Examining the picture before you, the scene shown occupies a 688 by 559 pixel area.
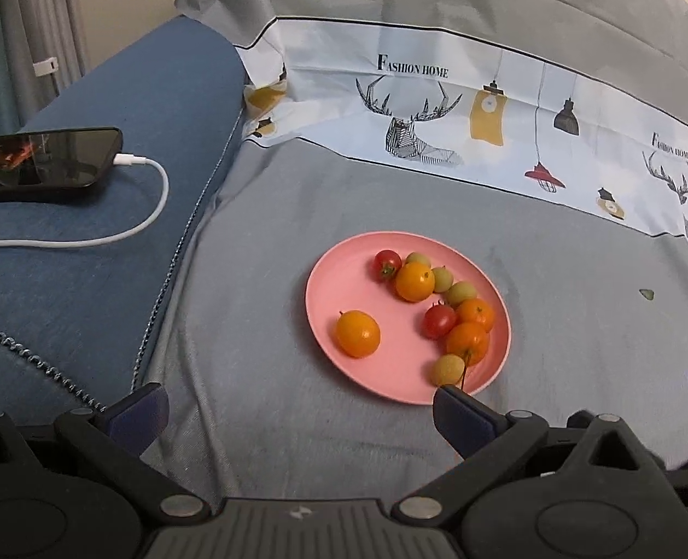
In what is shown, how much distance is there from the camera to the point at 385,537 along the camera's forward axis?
5.3cm

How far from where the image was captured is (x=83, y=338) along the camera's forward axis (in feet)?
0.679

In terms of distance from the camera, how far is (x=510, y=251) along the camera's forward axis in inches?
19.07

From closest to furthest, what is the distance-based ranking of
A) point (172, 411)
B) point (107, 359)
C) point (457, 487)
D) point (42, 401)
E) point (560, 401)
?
point (457, 487) < point (42, 401) < point (107, 359) < point (172, 411) < point (560, 401)

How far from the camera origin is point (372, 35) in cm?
58.8

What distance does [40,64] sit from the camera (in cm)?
51.9

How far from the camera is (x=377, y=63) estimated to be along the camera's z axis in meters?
0.623

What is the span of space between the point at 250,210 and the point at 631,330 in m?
0.494

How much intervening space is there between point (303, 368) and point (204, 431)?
3.94 inches

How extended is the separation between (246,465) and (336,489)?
0.228 feet

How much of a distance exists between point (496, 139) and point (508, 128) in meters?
0.039

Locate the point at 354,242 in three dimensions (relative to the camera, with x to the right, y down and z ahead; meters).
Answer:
(0.011, -0.038, 0.418)

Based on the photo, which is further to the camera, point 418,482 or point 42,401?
point 418,482

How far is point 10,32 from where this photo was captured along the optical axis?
17.64 inches

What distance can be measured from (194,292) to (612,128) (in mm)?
797

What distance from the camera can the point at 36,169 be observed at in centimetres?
21.7

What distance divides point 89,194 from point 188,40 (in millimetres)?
366

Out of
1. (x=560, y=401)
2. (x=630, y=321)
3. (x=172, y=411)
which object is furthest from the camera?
(x=630, y=321)

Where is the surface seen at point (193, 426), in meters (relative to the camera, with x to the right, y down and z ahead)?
(-0.110, 0.109, 0.273)

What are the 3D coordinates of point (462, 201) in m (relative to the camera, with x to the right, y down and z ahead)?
(0.164, -0.107, 0.539)

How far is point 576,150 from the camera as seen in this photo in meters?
0.651

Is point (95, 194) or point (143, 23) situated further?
point (143, 23)

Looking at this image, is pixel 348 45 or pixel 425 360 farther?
pixel 348 45
